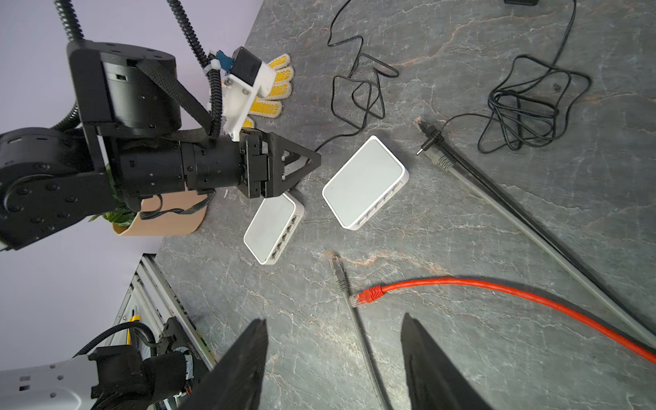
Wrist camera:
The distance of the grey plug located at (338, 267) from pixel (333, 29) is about 15.2 in.
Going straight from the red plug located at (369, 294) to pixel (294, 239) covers 5.6 in.
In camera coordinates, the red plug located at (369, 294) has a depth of 11.5 in.
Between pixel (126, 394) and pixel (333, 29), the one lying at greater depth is pixel (333, 29).
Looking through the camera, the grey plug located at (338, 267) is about 12.8 in away.
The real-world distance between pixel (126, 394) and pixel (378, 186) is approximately 16.7 in.
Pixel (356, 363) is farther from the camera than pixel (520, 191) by 2.3 in.
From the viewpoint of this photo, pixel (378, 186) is 11.7 in away.
